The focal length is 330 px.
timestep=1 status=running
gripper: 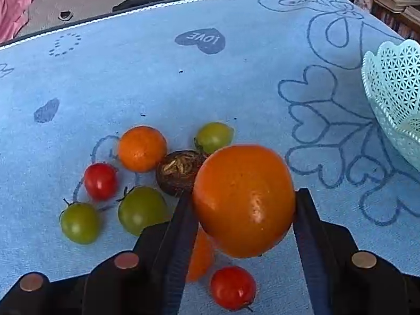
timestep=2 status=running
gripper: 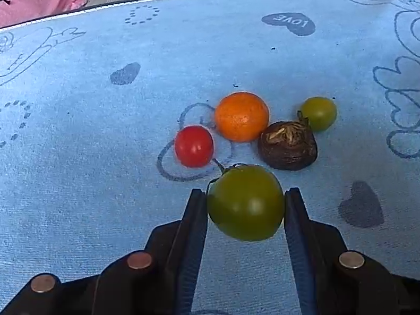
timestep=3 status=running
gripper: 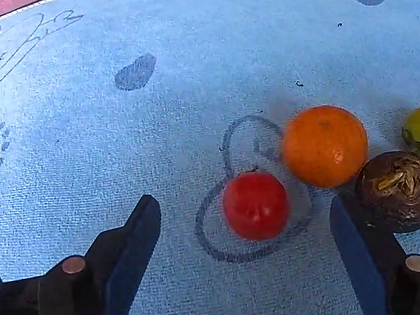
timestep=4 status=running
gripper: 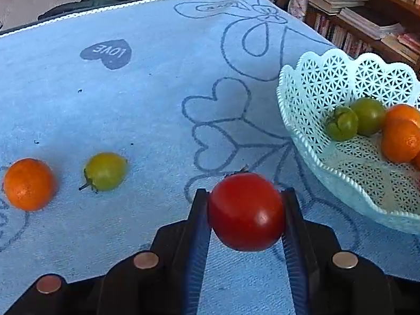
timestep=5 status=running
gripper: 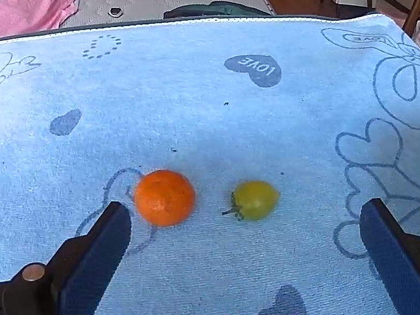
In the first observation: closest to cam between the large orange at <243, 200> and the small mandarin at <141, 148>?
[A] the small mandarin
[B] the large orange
[B] the large orange
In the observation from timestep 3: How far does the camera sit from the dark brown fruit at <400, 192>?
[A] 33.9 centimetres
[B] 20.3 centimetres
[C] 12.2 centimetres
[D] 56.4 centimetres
[C] 12.2 centimetres
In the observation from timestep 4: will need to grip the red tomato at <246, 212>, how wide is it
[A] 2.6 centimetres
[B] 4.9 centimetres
[A] 2.6 centimetres
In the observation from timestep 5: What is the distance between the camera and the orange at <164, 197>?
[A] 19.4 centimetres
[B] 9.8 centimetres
[A] 19.4 centimetres
